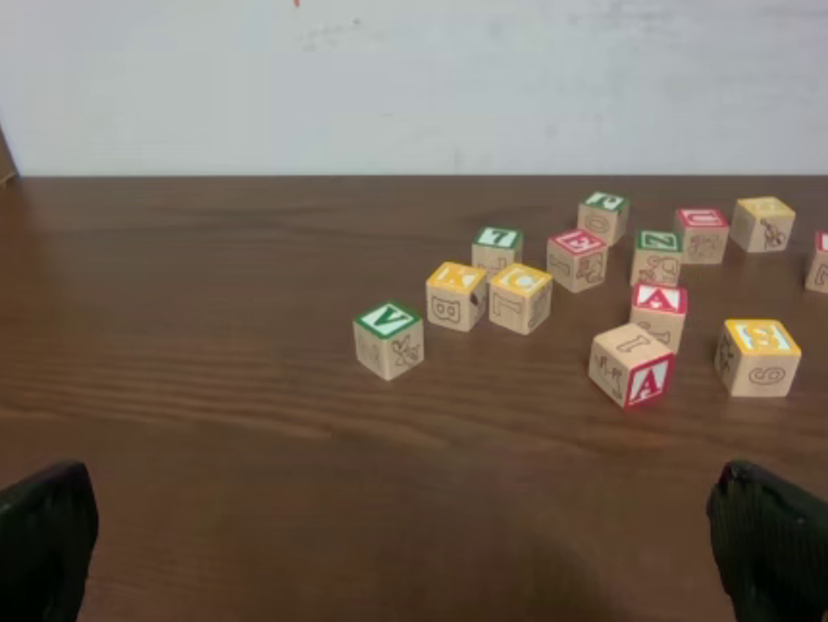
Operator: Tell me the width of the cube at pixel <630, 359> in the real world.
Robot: Close to 4.5cm.
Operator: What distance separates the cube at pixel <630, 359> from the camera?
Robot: 32.2cm.
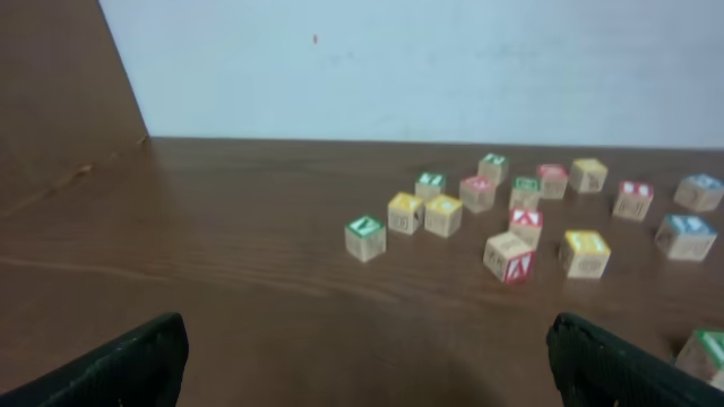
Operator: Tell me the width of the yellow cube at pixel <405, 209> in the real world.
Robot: Close to 3.8cm.
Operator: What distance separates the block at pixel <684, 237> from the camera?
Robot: 33.3cm.
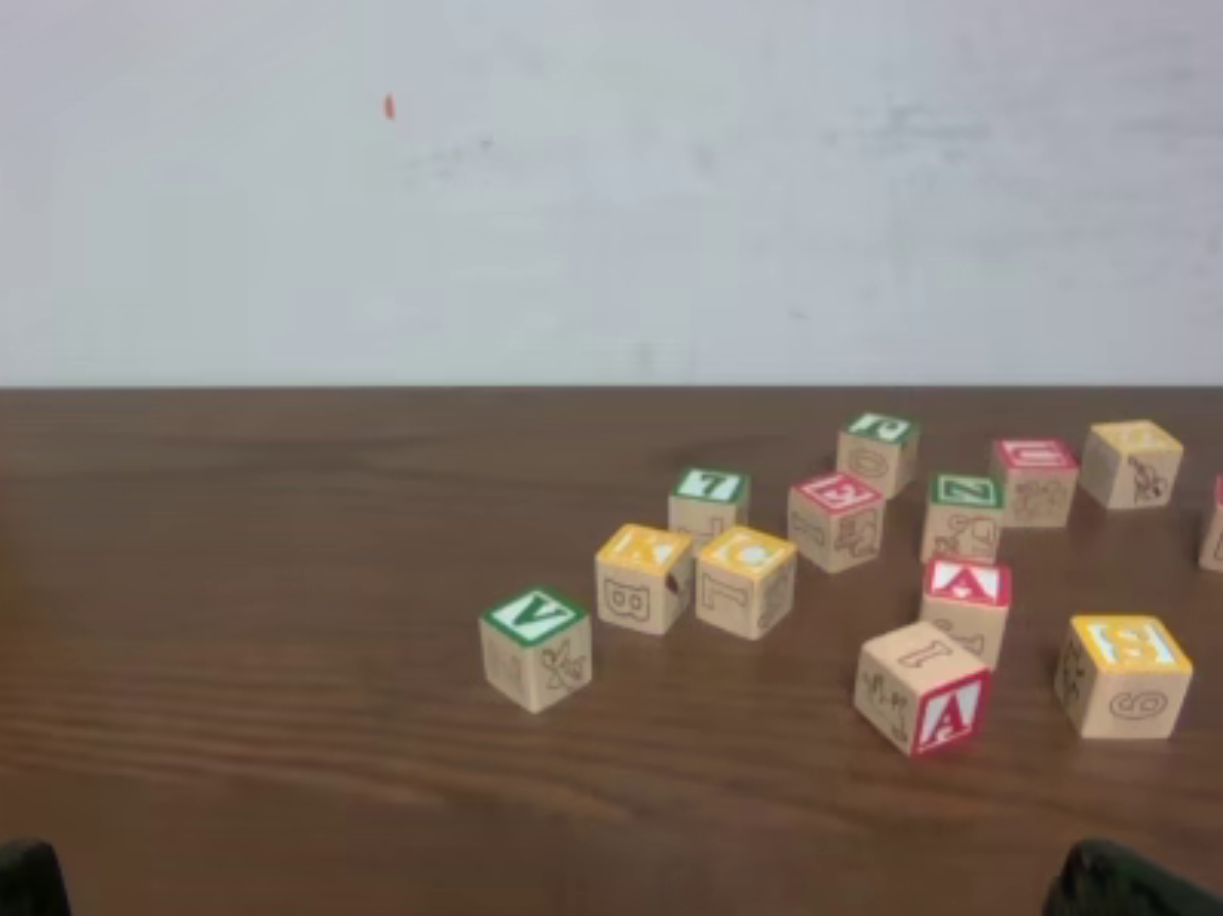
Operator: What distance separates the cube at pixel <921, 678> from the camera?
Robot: 32.2cm.
